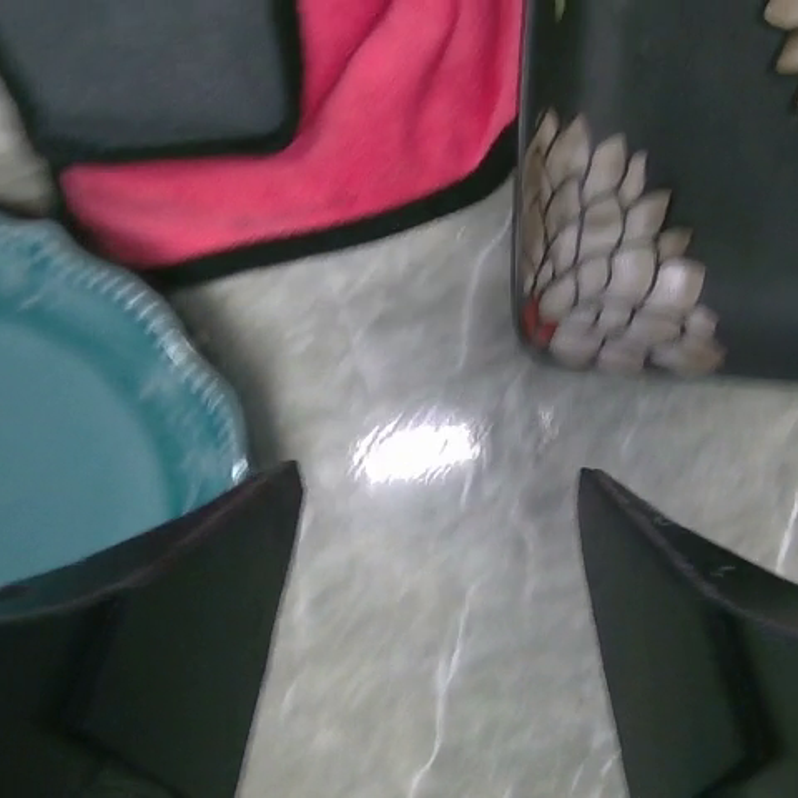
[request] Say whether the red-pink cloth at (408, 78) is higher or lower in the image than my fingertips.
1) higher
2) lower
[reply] 1)
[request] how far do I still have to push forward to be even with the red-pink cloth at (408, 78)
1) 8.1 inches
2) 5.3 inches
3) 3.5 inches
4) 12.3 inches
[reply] 2)
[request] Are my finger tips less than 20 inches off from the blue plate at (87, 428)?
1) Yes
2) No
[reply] 1)
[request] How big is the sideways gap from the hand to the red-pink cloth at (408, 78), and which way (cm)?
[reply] 1.4 centimeters left
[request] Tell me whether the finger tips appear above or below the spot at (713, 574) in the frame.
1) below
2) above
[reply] 2)
